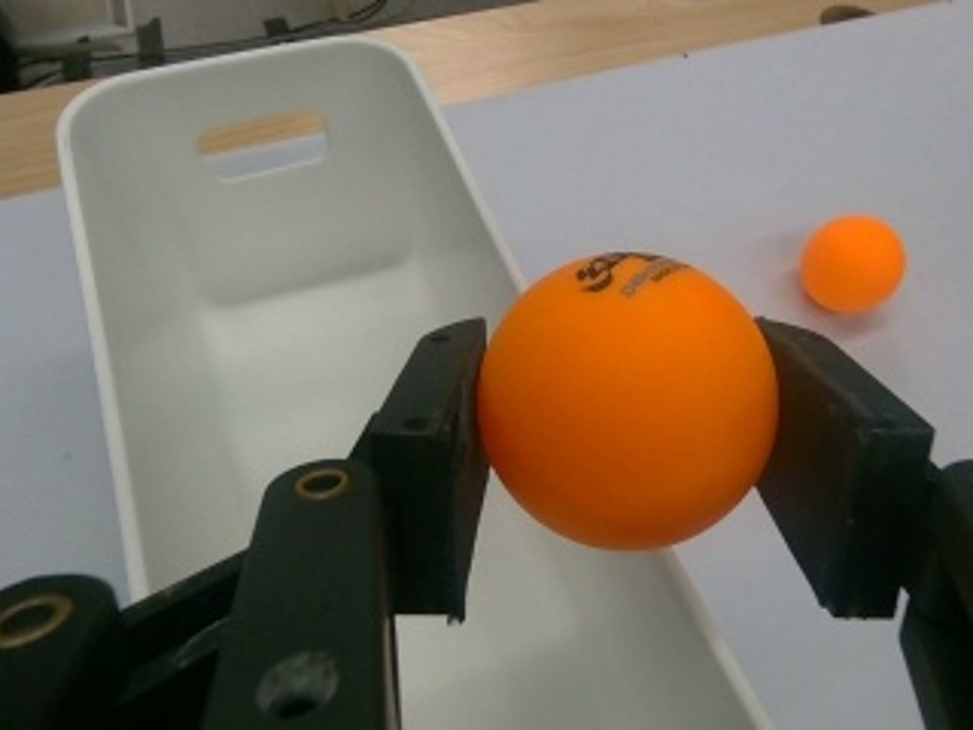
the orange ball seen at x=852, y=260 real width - 3.8 centimeters
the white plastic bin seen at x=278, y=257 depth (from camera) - 25.3 centimeters
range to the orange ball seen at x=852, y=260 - 26.2 centimeters
